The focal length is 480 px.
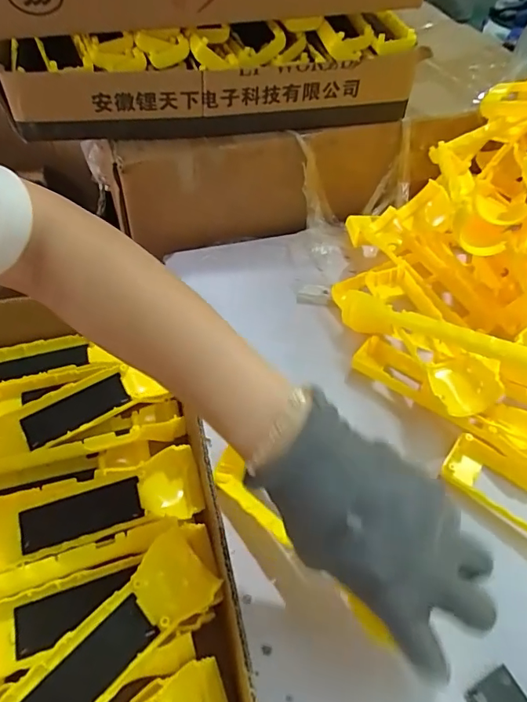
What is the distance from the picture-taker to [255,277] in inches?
20.77

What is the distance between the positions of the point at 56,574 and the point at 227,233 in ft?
1.208

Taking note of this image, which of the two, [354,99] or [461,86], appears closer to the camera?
[354,99]

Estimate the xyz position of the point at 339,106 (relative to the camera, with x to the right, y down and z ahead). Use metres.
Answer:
(0.083, -0.266, 0.492)

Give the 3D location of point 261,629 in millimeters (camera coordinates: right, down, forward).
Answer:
(-2, 177, 340)

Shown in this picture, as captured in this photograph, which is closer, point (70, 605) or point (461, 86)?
point (70, 605)

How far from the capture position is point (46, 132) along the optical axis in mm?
441

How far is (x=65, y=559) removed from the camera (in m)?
0.351

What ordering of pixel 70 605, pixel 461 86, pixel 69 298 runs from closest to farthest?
pixel 69 298, pixel 70 605, pixel 461 86

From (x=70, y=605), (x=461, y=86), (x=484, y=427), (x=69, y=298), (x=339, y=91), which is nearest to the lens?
(x=69, y=298)

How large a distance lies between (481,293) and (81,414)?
40.3 cm

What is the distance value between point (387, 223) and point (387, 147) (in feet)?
0.352

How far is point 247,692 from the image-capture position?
29.4cm

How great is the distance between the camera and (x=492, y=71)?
631mm

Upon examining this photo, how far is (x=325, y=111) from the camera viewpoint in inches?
19.42

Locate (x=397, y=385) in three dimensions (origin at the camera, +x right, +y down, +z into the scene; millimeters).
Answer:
(116, 27, 432)

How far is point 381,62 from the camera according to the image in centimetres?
47.3

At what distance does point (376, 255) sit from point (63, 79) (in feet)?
1.219

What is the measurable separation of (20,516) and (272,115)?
1.437 ft

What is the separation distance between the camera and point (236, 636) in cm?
31.0

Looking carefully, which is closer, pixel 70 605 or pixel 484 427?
pixel 70 605

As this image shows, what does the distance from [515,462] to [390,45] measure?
1.342 feet

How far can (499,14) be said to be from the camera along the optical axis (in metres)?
0.846
